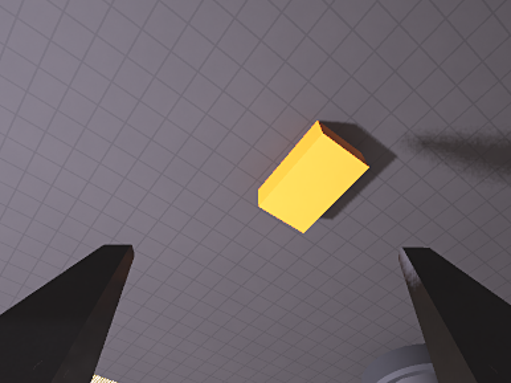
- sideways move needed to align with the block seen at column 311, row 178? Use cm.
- right 2.3 cm
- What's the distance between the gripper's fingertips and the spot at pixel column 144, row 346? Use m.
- 0.232 m
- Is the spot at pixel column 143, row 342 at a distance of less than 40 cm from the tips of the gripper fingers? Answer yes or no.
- yes
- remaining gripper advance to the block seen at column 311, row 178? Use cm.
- 8.4 cm
